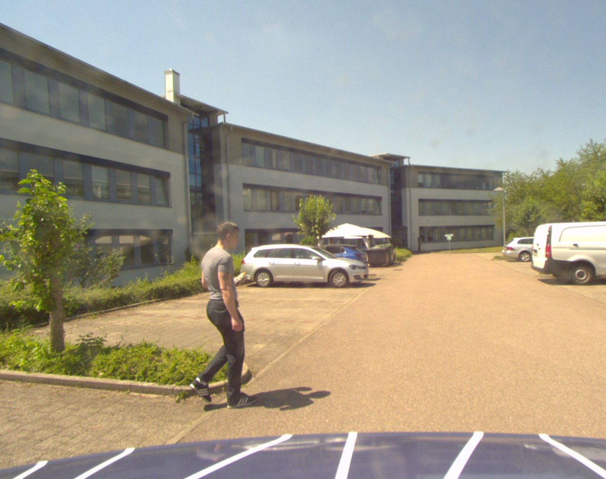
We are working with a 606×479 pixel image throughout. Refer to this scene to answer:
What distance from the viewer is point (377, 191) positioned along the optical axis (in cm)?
3776

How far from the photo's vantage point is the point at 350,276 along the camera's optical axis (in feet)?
39.5

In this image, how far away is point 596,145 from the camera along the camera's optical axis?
26.6 meters

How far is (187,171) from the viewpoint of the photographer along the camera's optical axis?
23.4 metres

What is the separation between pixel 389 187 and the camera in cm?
3922

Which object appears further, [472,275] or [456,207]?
[456,207]

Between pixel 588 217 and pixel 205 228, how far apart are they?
71.7ft

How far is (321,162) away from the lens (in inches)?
1281

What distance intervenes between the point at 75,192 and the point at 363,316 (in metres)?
14.8

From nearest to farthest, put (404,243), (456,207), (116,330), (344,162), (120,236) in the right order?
(116,330) < (120,236) < (344,162) < (404,243) < (456,207)

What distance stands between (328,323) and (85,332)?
15.2ft

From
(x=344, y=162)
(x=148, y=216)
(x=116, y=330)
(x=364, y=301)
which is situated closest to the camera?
(x=116, y=330)

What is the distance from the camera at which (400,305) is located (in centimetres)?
904

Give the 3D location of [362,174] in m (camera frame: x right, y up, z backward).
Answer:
(6.21, 6.41, -36.34)

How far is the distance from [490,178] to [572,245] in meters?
39.7

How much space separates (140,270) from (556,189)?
98.9 feet

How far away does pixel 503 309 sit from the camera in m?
7.77

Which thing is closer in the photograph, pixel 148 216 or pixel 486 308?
pixel 486 308

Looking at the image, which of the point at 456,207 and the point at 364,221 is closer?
the point at 364,221

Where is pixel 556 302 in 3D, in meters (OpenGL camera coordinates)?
(6.12, -1.52, -8.14)

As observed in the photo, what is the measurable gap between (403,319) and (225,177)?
20.7 meters

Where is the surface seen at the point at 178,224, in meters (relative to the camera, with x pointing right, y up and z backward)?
(-6.93, 0.86, -22.67)

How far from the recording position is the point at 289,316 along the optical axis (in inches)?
337
